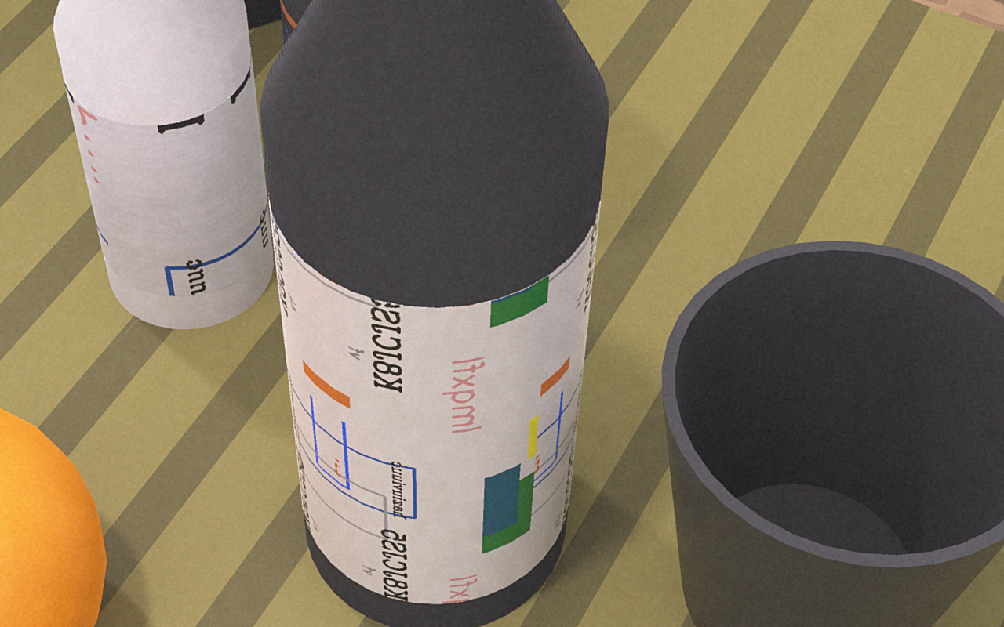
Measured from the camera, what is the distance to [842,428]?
1.508 feet

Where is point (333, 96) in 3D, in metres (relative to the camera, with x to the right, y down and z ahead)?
(-0.031, -0.040, 0.326)

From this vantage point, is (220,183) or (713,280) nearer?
(713,280)

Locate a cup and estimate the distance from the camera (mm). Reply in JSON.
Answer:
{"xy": [834, 438], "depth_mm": 462}

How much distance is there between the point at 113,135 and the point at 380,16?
0.15 metres

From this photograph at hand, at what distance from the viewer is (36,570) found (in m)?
0.39

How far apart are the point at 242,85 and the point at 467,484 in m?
0.13

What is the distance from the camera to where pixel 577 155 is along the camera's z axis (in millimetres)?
339

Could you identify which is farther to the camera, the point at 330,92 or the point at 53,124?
the point at 53,124

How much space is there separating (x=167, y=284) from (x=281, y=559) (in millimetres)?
86

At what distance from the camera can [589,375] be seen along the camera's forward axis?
501 millimetres

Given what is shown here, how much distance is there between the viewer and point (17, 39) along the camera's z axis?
581 millimetres

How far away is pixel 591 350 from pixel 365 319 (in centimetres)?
16.2

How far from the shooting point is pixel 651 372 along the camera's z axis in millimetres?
503

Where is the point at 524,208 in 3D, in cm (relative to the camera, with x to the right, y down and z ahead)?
(0.4, -2.0, 33.3)

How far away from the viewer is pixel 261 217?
19.57 inches

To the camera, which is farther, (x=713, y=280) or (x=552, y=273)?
(x=713, y=280)

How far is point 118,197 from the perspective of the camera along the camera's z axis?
469mm
